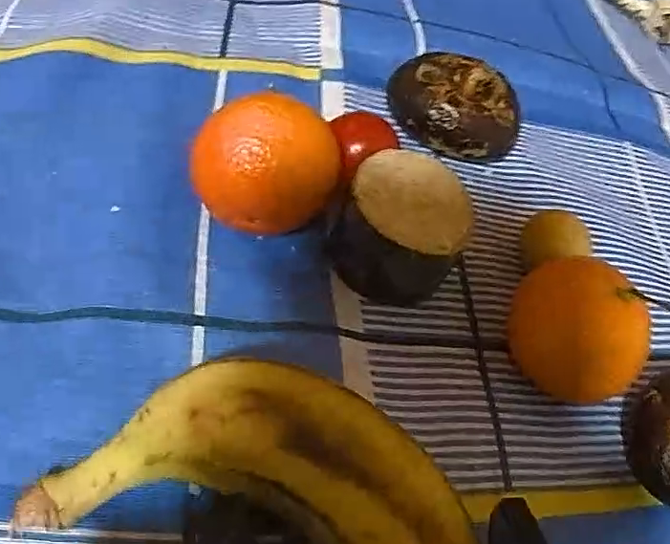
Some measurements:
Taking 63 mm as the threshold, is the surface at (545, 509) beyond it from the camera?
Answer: Yes.
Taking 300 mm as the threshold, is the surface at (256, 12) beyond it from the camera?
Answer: No.
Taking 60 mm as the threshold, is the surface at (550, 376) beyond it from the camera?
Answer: Yes.
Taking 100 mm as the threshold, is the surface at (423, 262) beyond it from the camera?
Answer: Yes.
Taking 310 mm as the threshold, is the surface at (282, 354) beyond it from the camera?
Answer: No.
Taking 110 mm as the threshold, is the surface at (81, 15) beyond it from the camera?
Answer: Yes.
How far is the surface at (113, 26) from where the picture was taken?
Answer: Around 202 mm.
